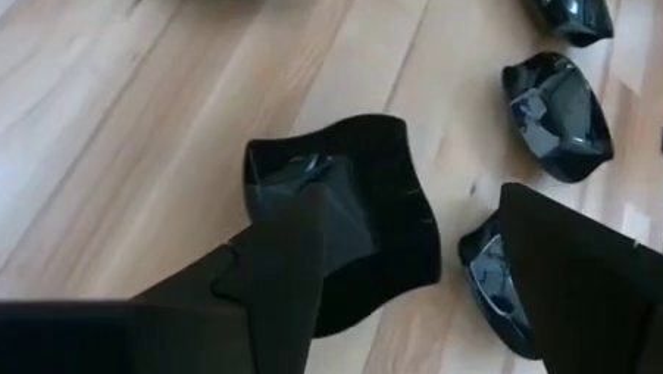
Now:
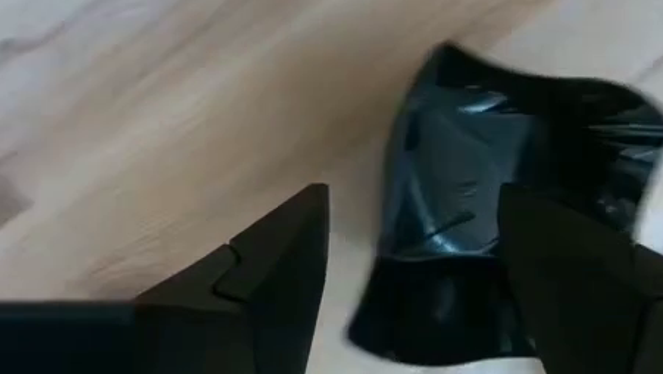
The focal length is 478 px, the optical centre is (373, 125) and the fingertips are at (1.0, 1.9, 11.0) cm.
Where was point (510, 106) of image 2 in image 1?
[326, 156]
